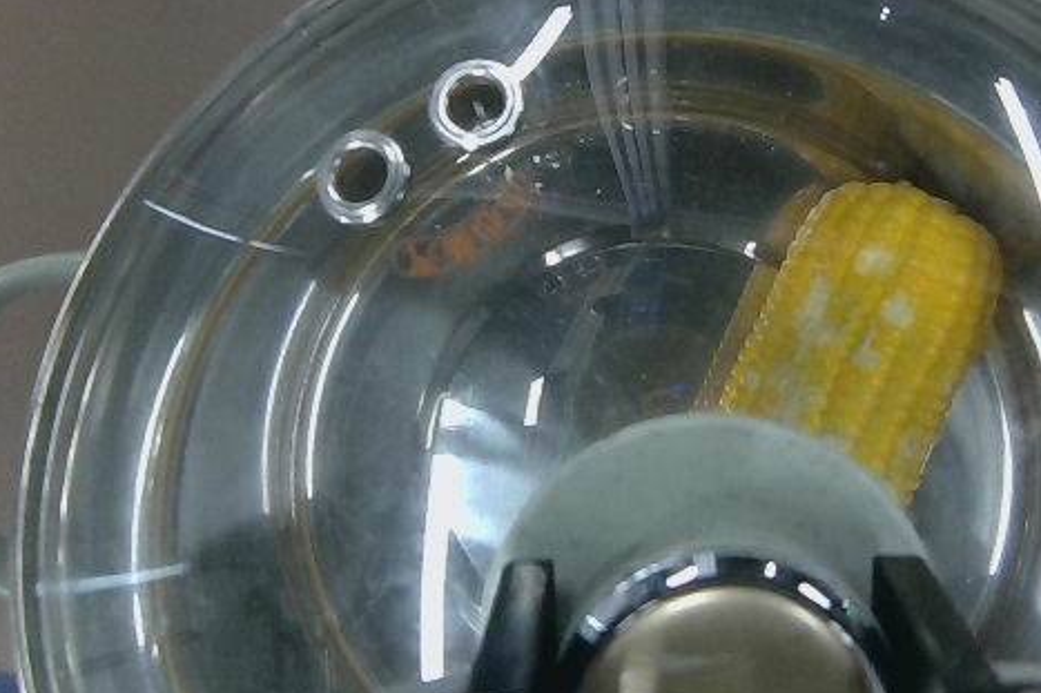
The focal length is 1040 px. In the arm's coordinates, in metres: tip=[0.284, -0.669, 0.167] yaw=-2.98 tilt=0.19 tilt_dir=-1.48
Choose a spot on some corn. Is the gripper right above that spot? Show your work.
Corn: pixel (868, 317)
Spot straight below the gripper: (711, 613)
Offset right in the image ≈ 0.042 m
Offset up in the image ≈ 0.045 m
Image right, in the arm's axes = (cos(yaw), sin(yaw)) = (cos(-2.98), sin(-2.98)) = (-0.987, -0.161)
Image up, in the arm's axes = (-sin(yaw), cos(yaw)) = (0.161, -0.987)
Move = offset right * image right + offset up * image up = 0.042 * (-0.987, -0.161) + 0.045 * (0.161, -0.987) = (-0.034, -0.051) m
Goal = tip + move = (0.284, -0.669) + (-0.034, -0.051) = (0.250, -0.720) m
Distance to move = sqrt((-0.034)^2 + (-0.051)^2) = 0.061 m
Lined up (within 0.02 m)? 0.061 >= 0.02, so no
